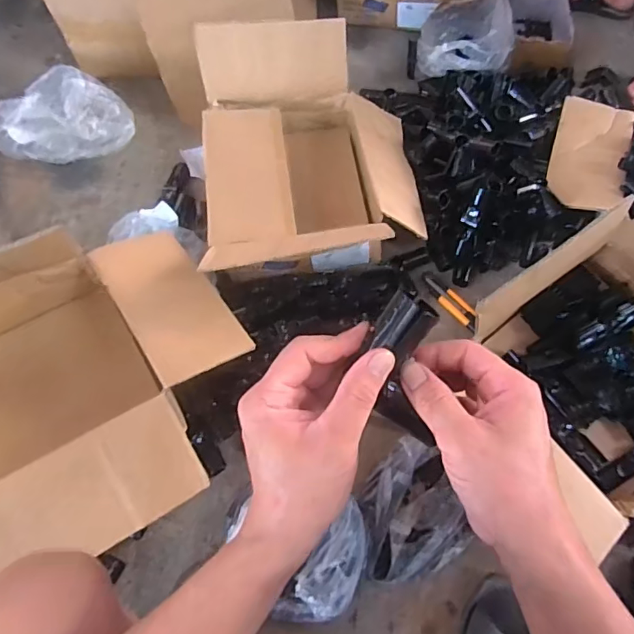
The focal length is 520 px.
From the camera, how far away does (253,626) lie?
1.112 ft

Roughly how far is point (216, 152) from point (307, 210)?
0.18 meters

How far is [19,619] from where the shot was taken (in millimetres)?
370

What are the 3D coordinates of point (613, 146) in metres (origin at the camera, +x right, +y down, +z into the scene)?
(0.555, -0.319, 0.880)

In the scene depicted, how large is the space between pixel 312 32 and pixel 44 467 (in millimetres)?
765

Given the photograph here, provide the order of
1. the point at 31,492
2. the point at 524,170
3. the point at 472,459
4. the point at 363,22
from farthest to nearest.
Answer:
1. the point at 363,22
2. the point at 524,170
3. the point at 31,492
4. the point at 472,459

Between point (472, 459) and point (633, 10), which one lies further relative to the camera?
point (633, 10)

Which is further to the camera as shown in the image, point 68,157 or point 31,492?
point 68,157

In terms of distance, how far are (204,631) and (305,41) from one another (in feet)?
2.84

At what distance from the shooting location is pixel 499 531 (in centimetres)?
29.1

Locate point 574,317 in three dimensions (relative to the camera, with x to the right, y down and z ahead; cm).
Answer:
(41.2, -0.2, 78.4)

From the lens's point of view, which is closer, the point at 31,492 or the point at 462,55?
the point at 31,492

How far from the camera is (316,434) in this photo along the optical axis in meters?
0.32

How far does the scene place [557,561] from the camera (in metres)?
0.28

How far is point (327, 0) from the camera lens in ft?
3.92

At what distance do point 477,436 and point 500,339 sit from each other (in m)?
0.57

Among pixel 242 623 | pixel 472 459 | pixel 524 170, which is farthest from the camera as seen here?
pixel 524 170

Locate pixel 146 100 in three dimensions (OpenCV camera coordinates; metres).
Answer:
(-0.361, -0.474, 1.113)

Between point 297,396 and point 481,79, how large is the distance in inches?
35.75

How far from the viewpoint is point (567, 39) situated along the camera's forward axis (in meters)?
1.07

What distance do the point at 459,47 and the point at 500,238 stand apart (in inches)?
18.15

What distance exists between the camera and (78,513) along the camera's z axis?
67.2cm

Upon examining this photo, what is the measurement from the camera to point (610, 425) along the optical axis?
2.515ft
